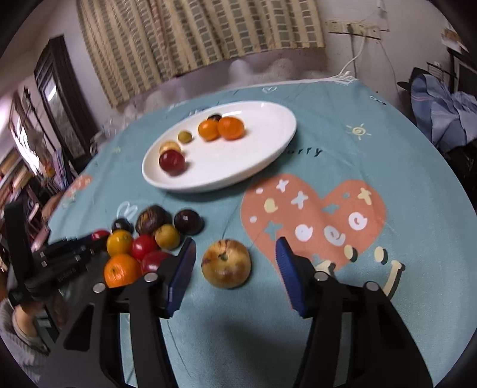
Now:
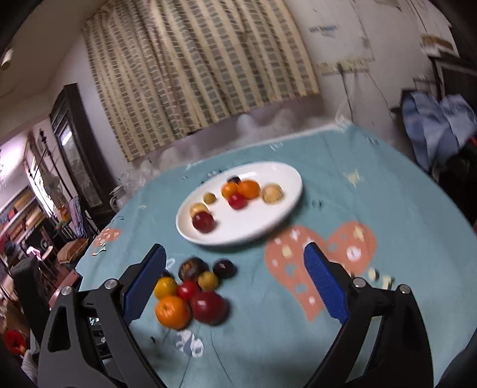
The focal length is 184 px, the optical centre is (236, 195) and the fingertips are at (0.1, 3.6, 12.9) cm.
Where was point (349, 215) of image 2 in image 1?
[352, 170]
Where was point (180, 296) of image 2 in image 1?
[133, 256]
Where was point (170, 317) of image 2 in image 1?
[118, 283]
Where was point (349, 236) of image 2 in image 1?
[353, 198]
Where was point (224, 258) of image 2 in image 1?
[189, 208]
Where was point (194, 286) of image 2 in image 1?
[151, 243]
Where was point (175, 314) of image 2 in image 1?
[123, 279]
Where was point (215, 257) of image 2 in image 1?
[180, 206]
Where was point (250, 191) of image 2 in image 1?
[231, 129]
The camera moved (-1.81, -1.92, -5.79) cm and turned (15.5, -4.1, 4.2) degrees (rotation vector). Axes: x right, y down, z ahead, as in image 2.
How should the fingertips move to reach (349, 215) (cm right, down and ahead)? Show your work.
Same point in image 1: (352, 170)
Lens distortion: too large to triangulate
Depth by eye ≈ 23.1 cm
Right of the camera ≈ 16.7 cm
Down from the camera ≈ 2.9 cm
Offset = (right, down, depth) - fingertips = (16.7, 2.9, 23.1) - (0.1, 3.6, 12.9) = (16.6, -0.7, 10.2) cm
Is that point where the fingertips would close? no
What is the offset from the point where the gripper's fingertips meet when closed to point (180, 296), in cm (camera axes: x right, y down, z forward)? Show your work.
Same point in image 1: (133, 256)
Lens distortion: too large to triangulate
Depth by eye ≈ 20.7 cm
Right of the camera ≈ -7.3 cm
Down from the camera ≈ 13.4 cm
Offset = (right, down, depth) - fingertips = (-7.3, 13.4, 20.7) - (0.1, 3.6, 12.9) = (-7.4, 9.8, 7.8) cm
Is that point where the fingertips would close? no
